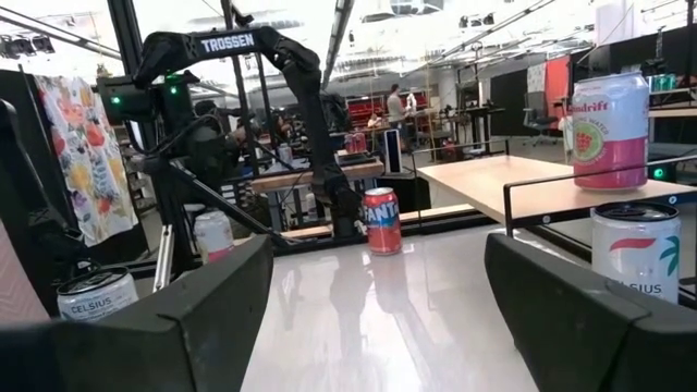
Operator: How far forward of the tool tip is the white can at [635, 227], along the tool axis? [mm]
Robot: 152
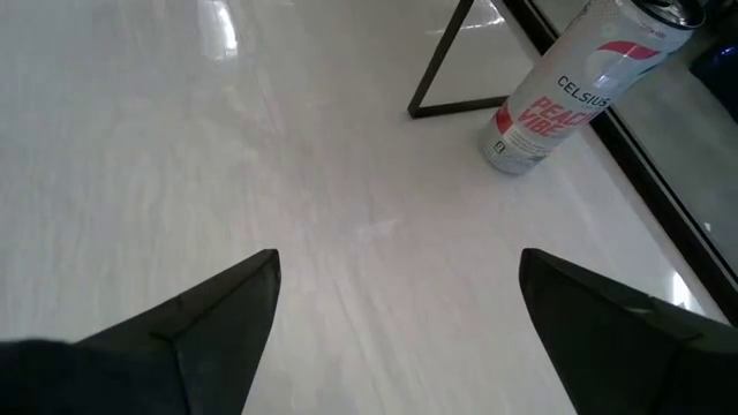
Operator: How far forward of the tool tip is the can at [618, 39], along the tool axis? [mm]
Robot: 135
